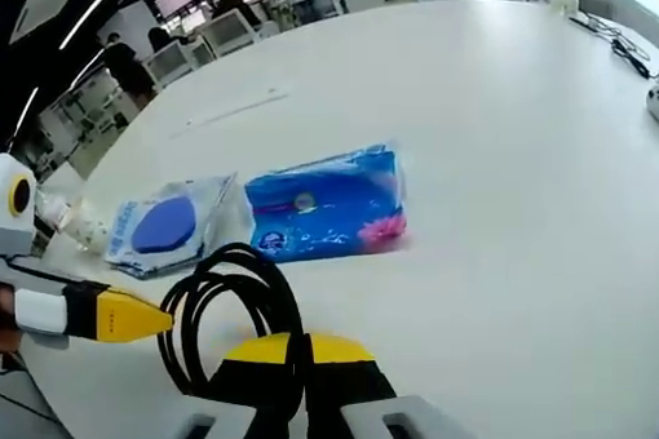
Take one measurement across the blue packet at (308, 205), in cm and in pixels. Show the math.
Actual span ~ 12.4 cm
Edges: (252, 212), (403, 195)
Span in the image = sqrt((403 - 252)**2 + (212 - 195)**2) = 152 px
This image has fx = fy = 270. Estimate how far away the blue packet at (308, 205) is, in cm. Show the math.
Distance from the camera = focal length * actual span / span in the image = 270 * 12.4 / 152 = 22.0 cm
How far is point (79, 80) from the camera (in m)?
3.738
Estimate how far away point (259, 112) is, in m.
0.419
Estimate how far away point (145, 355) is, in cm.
20.6
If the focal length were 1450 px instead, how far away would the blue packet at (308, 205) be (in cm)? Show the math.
Distance from the camera = focal length * actual span / span in the image = 1450 * 12.4 / 152 = 118.3 cm
